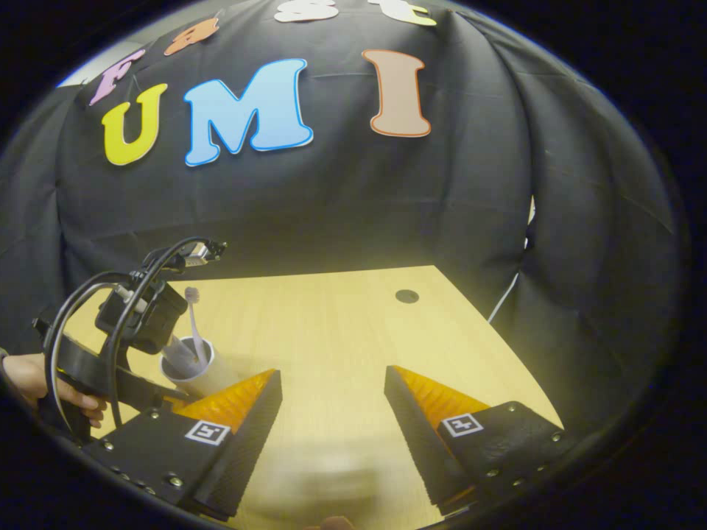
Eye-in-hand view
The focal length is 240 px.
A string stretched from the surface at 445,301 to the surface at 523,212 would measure 36.3 cm.
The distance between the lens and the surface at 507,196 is 50.1 cm.
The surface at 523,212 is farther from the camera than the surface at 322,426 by 27.6 cm.
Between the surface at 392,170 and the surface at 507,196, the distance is 31.7 cm.
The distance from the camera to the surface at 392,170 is 50.5 cm.
